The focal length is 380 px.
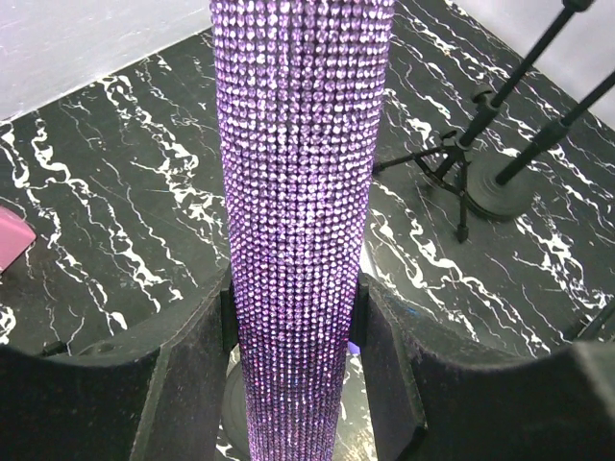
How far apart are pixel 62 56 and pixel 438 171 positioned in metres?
0.54

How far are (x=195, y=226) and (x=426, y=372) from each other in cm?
47.9

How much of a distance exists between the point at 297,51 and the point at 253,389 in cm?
6.6

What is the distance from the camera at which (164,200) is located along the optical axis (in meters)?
0.50

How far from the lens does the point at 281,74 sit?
0.08 meters

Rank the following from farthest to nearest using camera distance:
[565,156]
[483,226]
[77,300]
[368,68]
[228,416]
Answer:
[565,156]
[483,226]
[77,300]
[368,68]
[228,416]

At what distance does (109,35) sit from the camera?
53.1 centimetres

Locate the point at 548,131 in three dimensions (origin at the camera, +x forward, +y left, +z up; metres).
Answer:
(0.418, -0.278, 0.115)

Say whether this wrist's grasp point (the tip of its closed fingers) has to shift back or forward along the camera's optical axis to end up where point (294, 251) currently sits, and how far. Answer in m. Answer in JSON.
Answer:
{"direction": "back", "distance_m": 0.050}

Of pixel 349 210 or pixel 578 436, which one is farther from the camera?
pixel 349 210

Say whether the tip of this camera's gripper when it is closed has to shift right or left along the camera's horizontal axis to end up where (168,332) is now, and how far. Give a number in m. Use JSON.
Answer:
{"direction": "left", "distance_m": 0.027}

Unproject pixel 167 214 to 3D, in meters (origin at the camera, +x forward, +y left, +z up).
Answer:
(0.492, 0.174, 0.025)

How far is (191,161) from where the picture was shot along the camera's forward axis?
1.719 ft

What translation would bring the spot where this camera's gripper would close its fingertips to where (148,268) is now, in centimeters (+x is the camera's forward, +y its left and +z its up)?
(31.4, 18.6, -2.5)

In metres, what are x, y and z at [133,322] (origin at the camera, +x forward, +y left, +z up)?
(0.437, 0.195, -0.103)

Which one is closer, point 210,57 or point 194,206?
point 194,206

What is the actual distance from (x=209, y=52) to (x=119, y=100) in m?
0.16

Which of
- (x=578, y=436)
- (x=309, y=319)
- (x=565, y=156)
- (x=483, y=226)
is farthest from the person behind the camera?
(x=565, y=156)

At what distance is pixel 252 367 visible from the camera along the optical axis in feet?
0.20

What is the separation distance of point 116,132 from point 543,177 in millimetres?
629

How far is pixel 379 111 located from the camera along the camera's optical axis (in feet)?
0.32

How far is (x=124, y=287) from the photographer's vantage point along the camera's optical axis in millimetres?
452

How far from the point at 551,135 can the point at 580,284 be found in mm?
216

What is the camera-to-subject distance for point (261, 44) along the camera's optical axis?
0.08 metres

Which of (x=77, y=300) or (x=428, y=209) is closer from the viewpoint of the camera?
(x=77, y=300)

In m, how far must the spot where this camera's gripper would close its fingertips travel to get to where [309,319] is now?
0.04

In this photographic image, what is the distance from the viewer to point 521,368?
3.3cm
